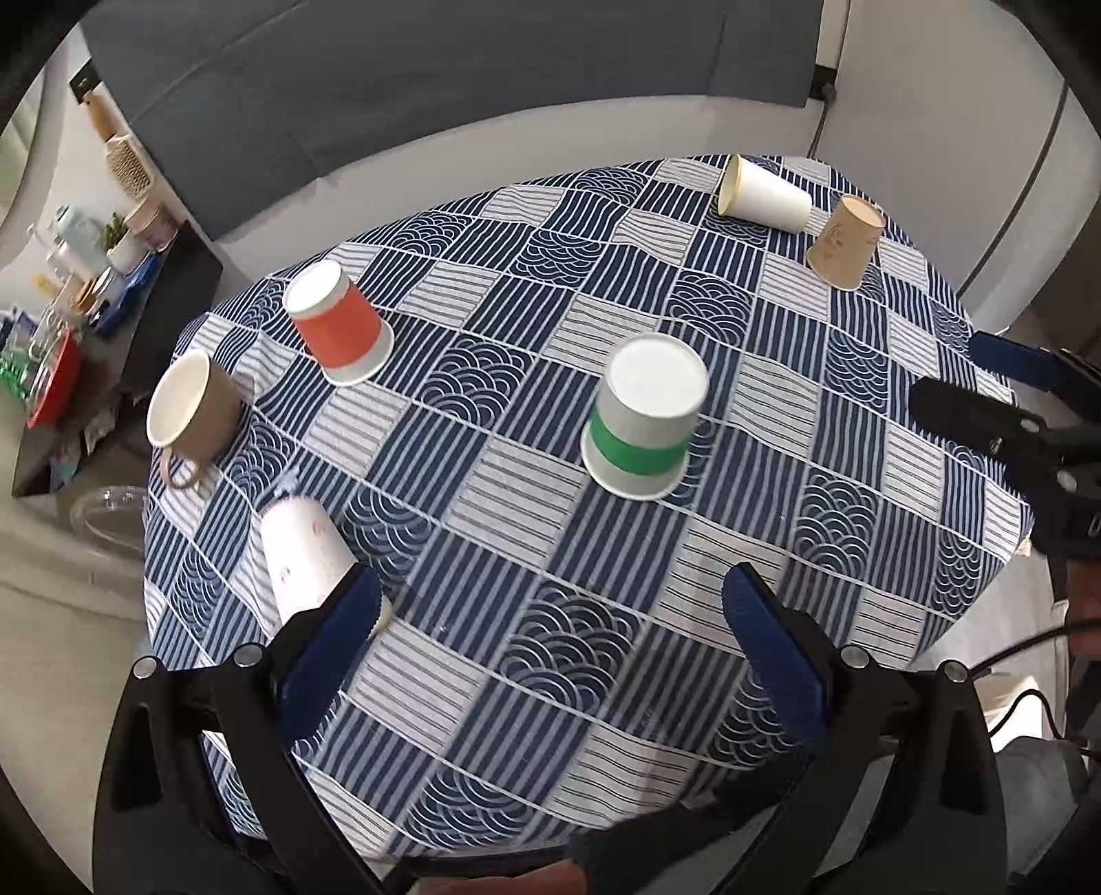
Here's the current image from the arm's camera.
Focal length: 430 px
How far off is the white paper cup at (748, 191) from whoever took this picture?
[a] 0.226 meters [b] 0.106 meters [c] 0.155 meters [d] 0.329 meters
[d]

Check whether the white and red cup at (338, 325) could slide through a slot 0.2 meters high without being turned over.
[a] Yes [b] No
[a]

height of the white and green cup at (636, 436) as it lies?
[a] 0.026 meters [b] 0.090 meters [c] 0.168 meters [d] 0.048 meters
[b]

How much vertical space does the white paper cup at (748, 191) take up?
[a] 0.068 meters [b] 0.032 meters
[a]

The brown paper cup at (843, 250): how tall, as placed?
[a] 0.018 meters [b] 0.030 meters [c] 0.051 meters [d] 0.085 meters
[d]

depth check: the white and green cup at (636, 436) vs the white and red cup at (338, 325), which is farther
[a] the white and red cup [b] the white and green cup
[a]

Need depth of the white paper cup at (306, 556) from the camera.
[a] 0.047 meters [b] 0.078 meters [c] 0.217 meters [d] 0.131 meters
[c]

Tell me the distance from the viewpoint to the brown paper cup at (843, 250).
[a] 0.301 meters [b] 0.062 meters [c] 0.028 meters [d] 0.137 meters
[a]

